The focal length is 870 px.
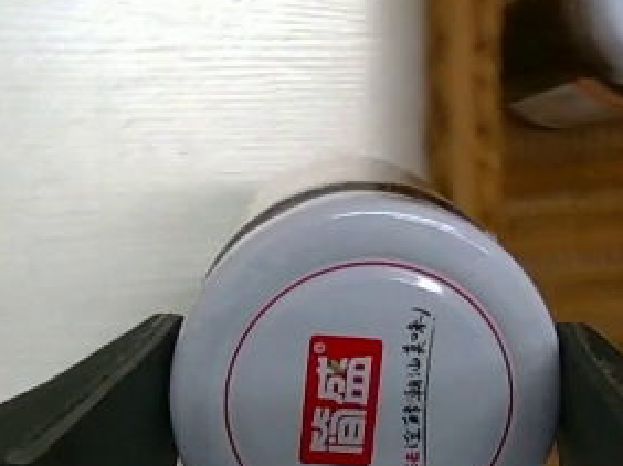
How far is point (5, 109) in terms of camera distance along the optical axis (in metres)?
0.308

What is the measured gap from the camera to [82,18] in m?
0.312

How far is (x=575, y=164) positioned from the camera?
1.087 feet

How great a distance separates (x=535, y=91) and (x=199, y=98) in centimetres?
11.9

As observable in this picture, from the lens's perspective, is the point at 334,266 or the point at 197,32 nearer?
the point at 334,266

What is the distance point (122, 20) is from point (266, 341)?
215mm

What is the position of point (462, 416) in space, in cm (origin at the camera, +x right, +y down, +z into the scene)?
(2.3, 2.8, 13.1)

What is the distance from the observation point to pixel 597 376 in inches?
4.42

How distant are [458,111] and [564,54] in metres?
0.037

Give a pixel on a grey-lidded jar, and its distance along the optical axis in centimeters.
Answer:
(367, 396), 13.0 centimeters

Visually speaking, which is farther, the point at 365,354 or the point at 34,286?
the point at 34,286

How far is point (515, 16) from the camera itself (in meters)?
0.289

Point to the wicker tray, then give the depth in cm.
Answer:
(451, 36), 27.4 cm

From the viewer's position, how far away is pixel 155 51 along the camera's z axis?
0.316 m

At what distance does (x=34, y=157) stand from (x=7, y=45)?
0.129 ft

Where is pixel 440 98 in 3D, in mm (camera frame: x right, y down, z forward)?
(44, -46, 293)

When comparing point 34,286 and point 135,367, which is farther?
point 34,286

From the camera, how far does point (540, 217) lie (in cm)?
32.9

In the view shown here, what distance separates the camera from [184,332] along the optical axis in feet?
0.432
